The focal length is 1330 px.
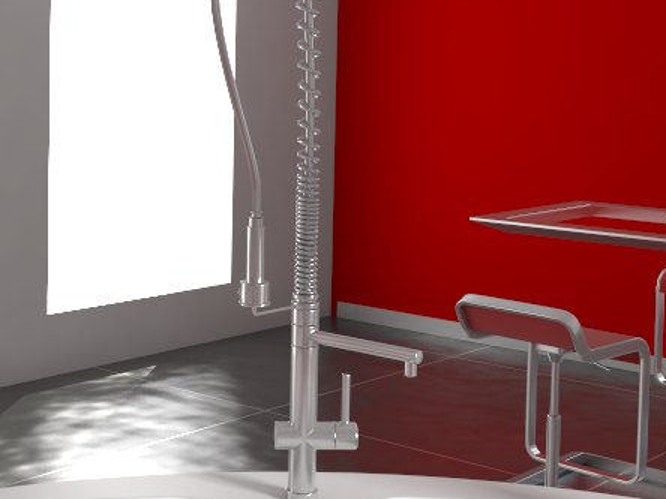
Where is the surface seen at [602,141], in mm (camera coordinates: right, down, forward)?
(1355, -551, 6845)

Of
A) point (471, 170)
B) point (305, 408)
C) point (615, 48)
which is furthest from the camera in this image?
point (471, 170)

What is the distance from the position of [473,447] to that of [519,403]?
0.76 meters

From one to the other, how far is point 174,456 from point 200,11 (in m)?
2.94

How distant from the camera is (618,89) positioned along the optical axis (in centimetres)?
676

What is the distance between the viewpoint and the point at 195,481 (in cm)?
210

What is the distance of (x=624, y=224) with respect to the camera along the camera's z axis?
4569 mm

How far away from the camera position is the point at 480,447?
5.46 m

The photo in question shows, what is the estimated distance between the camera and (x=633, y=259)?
6.82m

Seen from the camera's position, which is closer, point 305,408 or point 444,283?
point 305,408

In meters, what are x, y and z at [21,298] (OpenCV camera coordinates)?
(-1.44, 0.23, 6.11)

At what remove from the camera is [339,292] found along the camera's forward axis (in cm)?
796

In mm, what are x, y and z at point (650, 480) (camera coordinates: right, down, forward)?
(1160, 842, 5127)

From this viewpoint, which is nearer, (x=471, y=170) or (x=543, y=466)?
(x=543, y=466)

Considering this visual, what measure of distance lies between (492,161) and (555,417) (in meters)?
3.32

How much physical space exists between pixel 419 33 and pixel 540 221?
10.0ft

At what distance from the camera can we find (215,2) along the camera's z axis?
177 centimetres

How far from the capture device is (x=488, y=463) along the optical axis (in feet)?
17.2

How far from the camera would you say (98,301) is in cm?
660

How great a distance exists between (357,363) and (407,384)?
1.49ft

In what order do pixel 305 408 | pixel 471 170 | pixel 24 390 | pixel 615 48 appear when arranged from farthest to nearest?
1. pixel 471 170
2. pixel 615 48
3. pixel 24 390
4. pixel 305 408

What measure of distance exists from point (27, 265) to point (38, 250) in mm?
90
